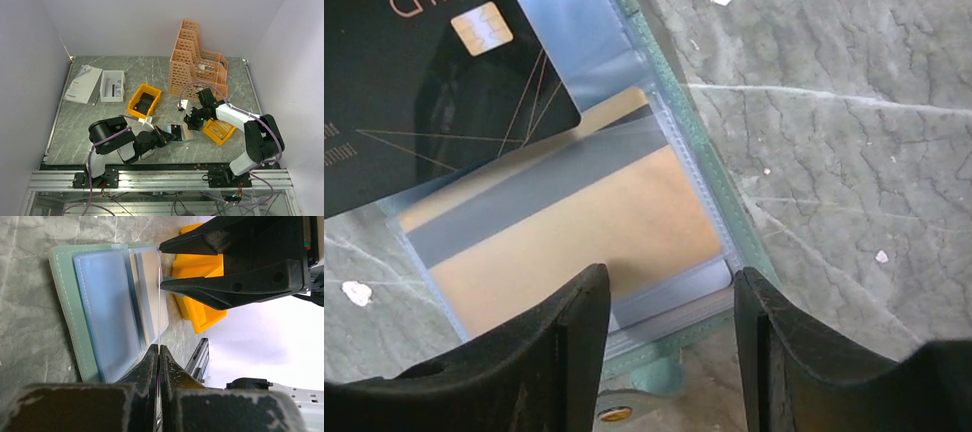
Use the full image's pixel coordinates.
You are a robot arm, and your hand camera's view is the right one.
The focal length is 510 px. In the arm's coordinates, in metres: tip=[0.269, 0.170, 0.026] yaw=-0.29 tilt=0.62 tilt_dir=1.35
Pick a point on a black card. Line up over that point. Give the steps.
Black card: pixel (399, 50)
Where the gripper would land: (680, 269)
Error right in the image ≈ -0.062 m
Error up in the image ≈ 0.061 m
Image right, in the arm's axes = (cos(yaw), sin(yaw)) = (cos(-0.29), sin(-0.29)) = (0.958, -0.286)
Image up, in the arm's axes = (-sin(yaw), cos(yaw)) = (0.286, 0.958)
Move = error right * image right + error up * image up = -0.062 * (0.958, -0.286) + 0.061 * (0.286, 0.958) = (-0.042, 0.076) m
Goal = tip + move = (0.269, 0.170) + (-0.042, 0.076) = (0.227, 0.246) m
Length of the move = sqrt((-0.042)^2 + 0.076^2) = 0.087 m
Already lined up (within 0.02 m)? 0.087 >= 0.02, so no
